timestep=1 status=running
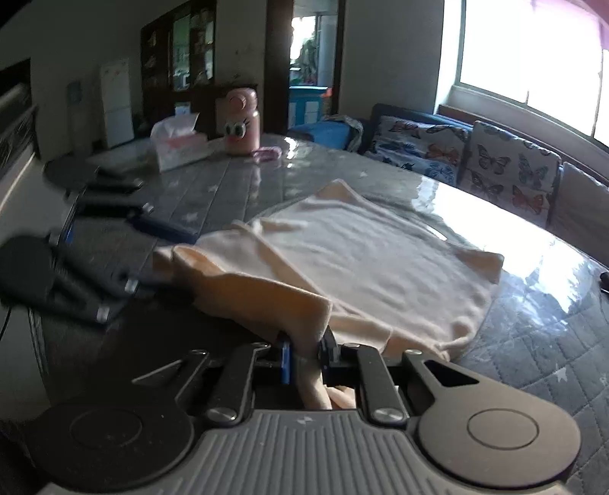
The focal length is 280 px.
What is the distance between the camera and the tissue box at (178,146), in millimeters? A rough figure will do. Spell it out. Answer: five hundred eighteen millimetres
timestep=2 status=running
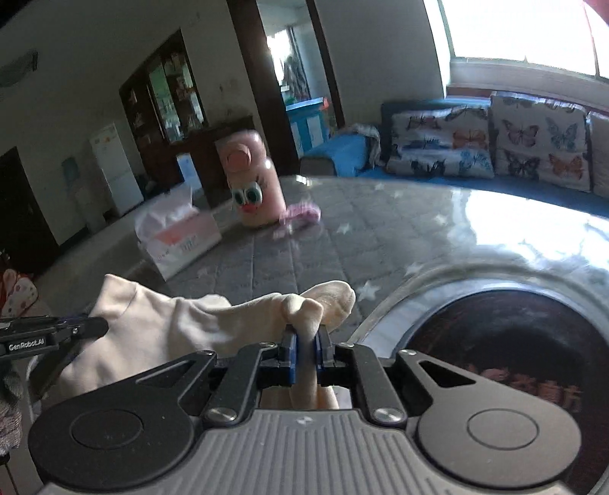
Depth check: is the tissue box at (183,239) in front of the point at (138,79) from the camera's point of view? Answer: yes
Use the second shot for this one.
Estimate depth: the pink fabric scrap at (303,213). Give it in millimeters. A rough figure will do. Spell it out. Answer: four hundred thirty-nine millimetres
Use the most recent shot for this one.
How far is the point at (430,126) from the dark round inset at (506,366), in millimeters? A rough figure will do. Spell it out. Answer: one thousand five hundred eighty-four millimetres
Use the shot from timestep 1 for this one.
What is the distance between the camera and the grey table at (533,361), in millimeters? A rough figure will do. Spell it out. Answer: one hundred ninety-six millimetres
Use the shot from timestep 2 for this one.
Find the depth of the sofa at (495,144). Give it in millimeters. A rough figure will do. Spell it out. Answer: one thousand two hundred eight millimetres
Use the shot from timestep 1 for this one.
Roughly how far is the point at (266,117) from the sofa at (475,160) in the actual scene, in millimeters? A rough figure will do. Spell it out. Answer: two thousand five millimetres
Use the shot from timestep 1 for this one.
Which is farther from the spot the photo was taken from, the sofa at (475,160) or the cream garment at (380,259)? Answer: the sofa
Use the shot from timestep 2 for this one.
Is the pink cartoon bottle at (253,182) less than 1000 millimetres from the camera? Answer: yes
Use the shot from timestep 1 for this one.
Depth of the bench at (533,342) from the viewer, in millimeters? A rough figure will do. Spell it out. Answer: two hundred fourteen millimetres
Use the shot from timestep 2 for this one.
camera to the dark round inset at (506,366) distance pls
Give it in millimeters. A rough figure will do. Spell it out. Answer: one hundred seventy-five millimetres
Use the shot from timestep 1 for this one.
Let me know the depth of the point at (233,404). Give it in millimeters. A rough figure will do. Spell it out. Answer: sixty millimetres
